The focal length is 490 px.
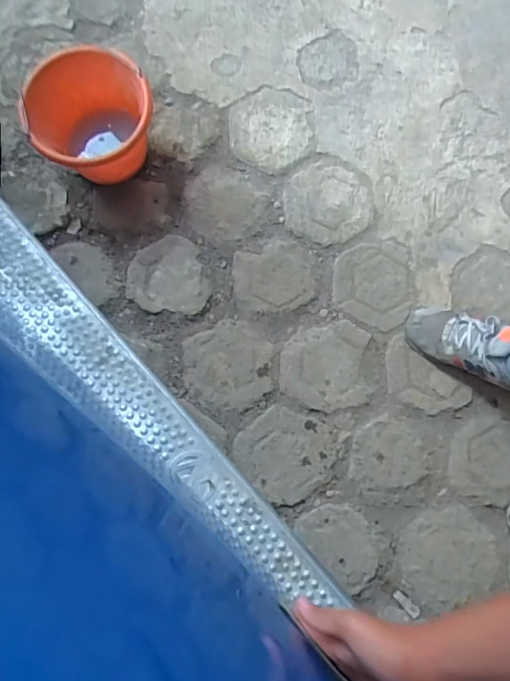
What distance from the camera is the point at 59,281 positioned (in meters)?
0.821

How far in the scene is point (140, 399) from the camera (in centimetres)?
77.0

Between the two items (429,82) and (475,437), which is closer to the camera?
(475,437)

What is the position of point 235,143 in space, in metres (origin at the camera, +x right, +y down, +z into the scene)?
(-0.042, -0.434, 1.077)

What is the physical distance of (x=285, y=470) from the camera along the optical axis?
36.31 inches

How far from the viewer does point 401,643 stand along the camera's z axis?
0.363 m

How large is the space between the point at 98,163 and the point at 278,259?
39.3 centimetres

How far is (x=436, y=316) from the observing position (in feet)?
3.072

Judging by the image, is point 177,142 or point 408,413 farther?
point 177,142

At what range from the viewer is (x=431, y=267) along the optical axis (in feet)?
3.295

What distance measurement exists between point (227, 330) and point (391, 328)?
0.326m

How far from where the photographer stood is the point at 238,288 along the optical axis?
1005 millimetres

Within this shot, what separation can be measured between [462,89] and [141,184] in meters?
0.747

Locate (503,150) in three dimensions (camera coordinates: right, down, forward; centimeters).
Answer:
(53.9, -41.2, 106.2)

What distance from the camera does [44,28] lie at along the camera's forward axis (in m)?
1.173

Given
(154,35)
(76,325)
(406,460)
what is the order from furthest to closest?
(154,35)
(406,460)
(76,325)

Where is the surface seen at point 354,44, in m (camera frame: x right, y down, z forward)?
(0.230, -0.687, 1.137)

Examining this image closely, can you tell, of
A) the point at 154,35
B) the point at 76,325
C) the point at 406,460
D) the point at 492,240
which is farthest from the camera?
the point at 154,35

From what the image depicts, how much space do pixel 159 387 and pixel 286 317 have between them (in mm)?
325

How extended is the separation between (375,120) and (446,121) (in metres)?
0.156

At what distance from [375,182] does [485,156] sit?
0.247 m

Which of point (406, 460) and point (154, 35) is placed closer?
point (406, 460)

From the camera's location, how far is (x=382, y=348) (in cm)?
97.1
